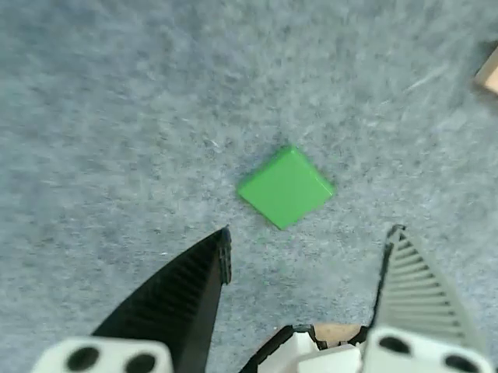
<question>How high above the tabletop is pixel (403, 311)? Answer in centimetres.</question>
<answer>About 10.1 cm</answer>
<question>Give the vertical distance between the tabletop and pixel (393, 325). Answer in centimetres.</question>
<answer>About 10.5 cm</answer>
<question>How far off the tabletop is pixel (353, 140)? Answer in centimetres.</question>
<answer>About 0.0 cm</answer>
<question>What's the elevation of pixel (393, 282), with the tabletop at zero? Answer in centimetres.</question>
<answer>About 9.1 cm</answer>
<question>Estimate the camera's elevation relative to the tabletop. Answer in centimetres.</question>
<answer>About 15.6 cm</answer>
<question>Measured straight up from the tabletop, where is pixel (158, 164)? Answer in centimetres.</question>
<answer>About 0.0 cm</answer>
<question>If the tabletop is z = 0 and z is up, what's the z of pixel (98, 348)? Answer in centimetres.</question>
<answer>About 11.0 cm</answer>
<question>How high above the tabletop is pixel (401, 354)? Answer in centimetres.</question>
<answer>About 11.3 cm</answer>
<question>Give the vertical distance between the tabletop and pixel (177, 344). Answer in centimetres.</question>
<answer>About 10.5 cm</answer>
